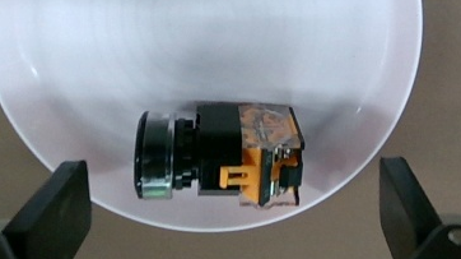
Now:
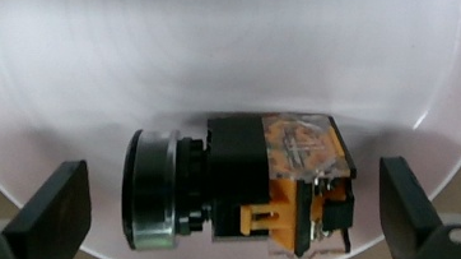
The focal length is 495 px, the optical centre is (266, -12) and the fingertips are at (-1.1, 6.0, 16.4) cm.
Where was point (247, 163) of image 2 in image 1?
[226, 137]
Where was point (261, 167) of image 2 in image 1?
[237, 140]
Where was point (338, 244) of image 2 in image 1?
[290, 198]
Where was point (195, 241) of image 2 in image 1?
[186, 194]
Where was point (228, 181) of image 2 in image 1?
[212, 148]
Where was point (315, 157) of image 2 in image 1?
[276, 134]
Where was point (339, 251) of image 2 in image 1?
[291, 204]
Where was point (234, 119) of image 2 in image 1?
[217, 106]
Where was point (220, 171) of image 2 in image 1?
[206, 142]
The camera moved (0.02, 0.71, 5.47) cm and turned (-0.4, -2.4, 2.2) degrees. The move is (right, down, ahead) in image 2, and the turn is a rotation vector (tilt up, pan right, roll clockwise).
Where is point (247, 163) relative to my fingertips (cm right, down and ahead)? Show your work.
In image 1: (226, 137)
Lens distortion: small
Corrected for the turn = (226, 137) rotated by (0.4, 2.4, -2.2) degrees = (253, 134)
Disparity in y = 134 - 163 = -29 px
Pixels from centre = 134 - (-12) = 146 px
Depth = (focal length * move down - pixels from centre * move ahead) / disparity = (495 * 0.71 - 146 * 5.47) / (-29) = (351.45 - 798.62) / (-29) = -447.17 / (-29) = 15.4 cm
Right of the camera = (x - centre x) * depth / focal length = (247 - 266) * 15.4 / 495 = -0.6 cm
Down from the camera = (y - centre y) * depth / focal length = (163 - (-12)) * 15.4 / 495 = 5.4 cm
Offset = (right, down, depth) - fingertips = (-0.6, 5.4, 15.4) - (-1.1, 6.0, 16.4) = (0.5, -0.6, -1.0) cm
Between the fingers? yes
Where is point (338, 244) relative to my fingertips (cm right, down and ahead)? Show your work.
In image 1: (290, 198)
Lens distortion: small
Corrected for the turn = (290, 198) rotated by (0.4, 2.4, -2.2) degrees = (319, 193)
Disparity in y = 193 - 244 = -51 px
Pixels from centre = 193 - (-12) = 205 px
Depth = (focal length * move down - pixels from centre * move ahead) / disparity = (495 * 0.71 - 205 * 5.47) / (-51) = (351.45 - 1121.35) / (-51) = -769.9 / (-51) = 15.1 cm
Right of the camera = (x - centre x) * depth / focal length = (338 - 266) * 15.1 / 495 = 2.2 cm
Down from the camera = (y - centre y) * depth / focal length = (244 - (-12)) * 15.1 / 495 = 7.8 cm
Offset = (right, down, depth) - fingertips = (2.2, 7.8, 15.1) - (-1.1, 6.0, 16.4) = (3.3, 1.8, -1.3) cm
Between the fingers? maybe
